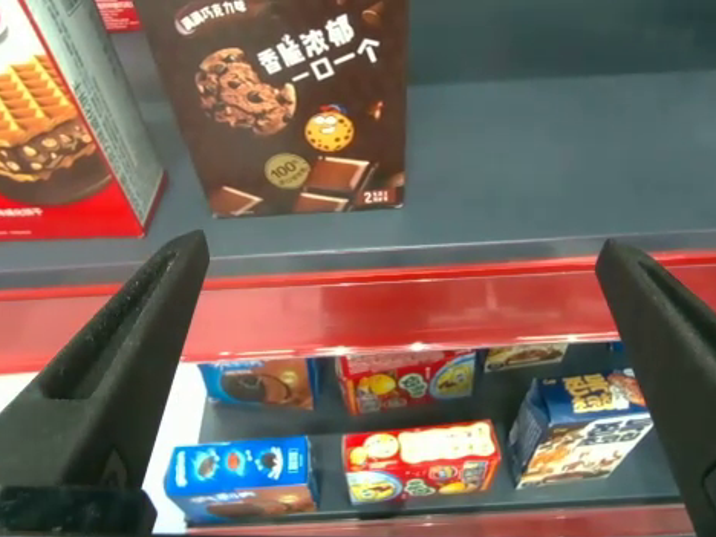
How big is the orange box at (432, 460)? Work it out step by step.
True size ≈ 13.9 cm
Edges: (346, 470), (499, 454)
Size in pixels = √((499 - 346)² + (470 - 454)²) = 154 px
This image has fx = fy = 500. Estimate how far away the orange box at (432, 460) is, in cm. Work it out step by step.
Distance = focal length × true size / size in pixels = 500 × 13.9 / 154 = 45.1 cm
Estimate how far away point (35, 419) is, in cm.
7.3
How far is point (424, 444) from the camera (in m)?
0.457
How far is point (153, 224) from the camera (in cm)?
22.9
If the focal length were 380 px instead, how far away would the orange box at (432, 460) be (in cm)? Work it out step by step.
Distance = focal length × true size / size in pixels = 380 × 13.9 / 154 = 34.3 cm
